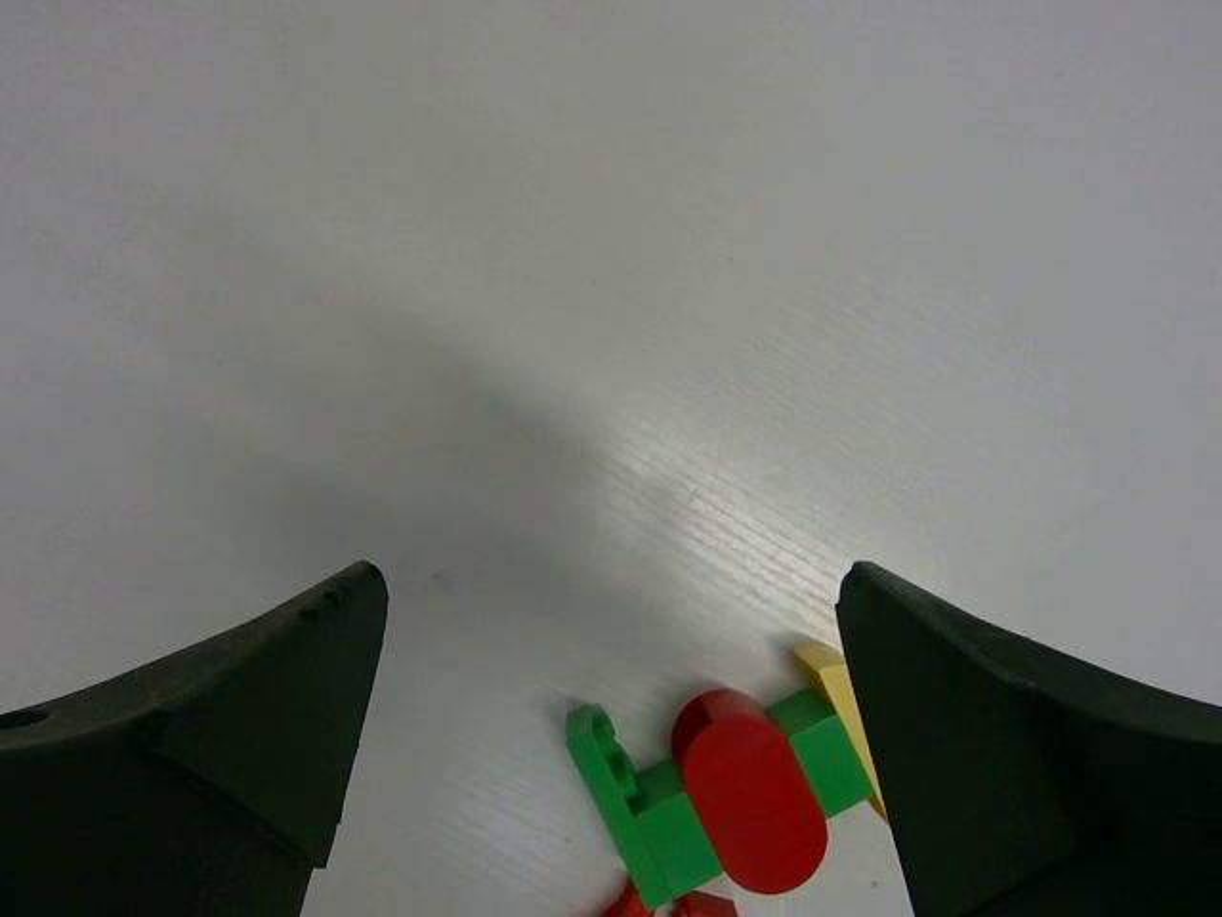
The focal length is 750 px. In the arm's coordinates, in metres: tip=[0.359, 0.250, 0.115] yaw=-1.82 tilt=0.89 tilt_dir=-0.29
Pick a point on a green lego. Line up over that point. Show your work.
Green lego: pixel (816, 734)
Spot straight below the gripper: (594, 542)
Offset right in the picture ≈ 0.072 m
Offset up in the picture ≈ -0.063 m
Picture right, in the arm's axes = (cos(yaw), sin(yaw)) = (cos(-1.82), sin(-1.82)) = (-0.247, -0.969)
Picture up, in the arm's axes = (-sin(yaw), cos(yaw)) = (0.969, -0.247)
Move = offset right × picture right + offset up × picture up = 0.072 × (-0.247, -0.969) + (-0.063) × (0.969, -0.247) = (-0.079, -0.054) m
Target = tip + move = (0.359, 0.250) + (-0.079, -0.054) = (0.280, 0.196) m
Length of the move = √((-0.079)² + (-0.054)²) = 0.096 m
Lined up to begin with (within 0.02 m)? 0.096 ≥ 0.02, so no
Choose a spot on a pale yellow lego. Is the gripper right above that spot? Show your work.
Pale yellow lego: pixel (821, 663)
Spot straight below the gripper: (594, 542)
Offset right in the picture ≈ 0.077 m
Offset up in the picture ≈ -0.041 m
Picture right, in the arm's axes = (cos(yaw), sin(yaw)) = (cos(-1.82), sin(-1.82)) = (-0.247, -0.969)
Picture up, in the arm's axes = (-sin(yaw), cos(yaw)) = (0.969, -0.247)
Move = offset right × picture right + offset up × picture up = 0.077 × (-0.247, -0.969) + (-0.041) × (0.969, -0.247) = (-0.059, -0.064) m
Target = tip + move = (0.359, 0.250) + (-0.059, -0.064) = (0.300, 0.186) m
Length of the move = √((-0.059)² + (-0.064)²) = 0.087 m
Lined up (within 0.02 m)? 0.087 ≥ 0.02, so no
